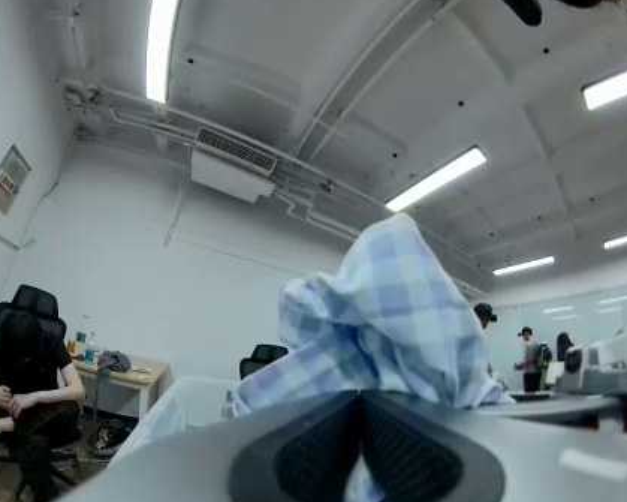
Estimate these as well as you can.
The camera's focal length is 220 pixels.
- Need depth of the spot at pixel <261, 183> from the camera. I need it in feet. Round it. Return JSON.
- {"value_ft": 8}
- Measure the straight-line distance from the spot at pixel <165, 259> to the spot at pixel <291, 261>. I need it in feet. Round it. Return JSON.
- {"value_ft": 5}
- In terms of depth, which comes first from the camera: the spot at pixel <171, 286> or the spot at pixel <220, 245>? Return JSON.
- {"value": "spot at pixel <171, 286>"}
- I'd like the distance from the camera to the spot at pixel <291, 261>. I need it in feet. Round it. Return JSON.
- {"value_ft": 10}
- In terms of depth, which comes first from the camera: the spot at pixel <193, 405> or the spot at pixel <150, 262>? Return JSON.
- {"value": "spot at pixel <193, 405>"}
